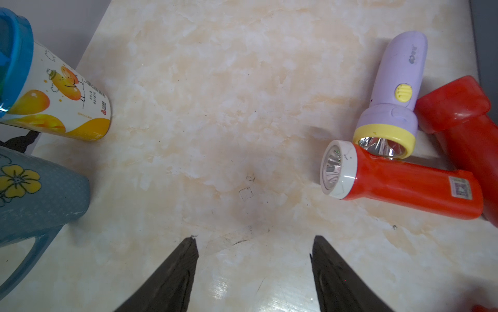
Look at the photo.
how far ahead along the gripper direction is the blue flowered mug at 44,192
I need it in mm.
56 mm
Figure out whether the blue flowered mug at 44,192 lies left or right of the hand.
left
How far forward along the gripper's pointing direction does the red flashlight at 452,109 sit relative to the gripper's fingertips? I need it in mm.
83 mm
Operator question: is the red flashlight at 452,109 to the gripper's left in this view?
no
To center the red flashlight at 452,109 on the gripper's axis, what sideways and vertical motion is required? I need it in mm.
171 mm right, then 51 mm up
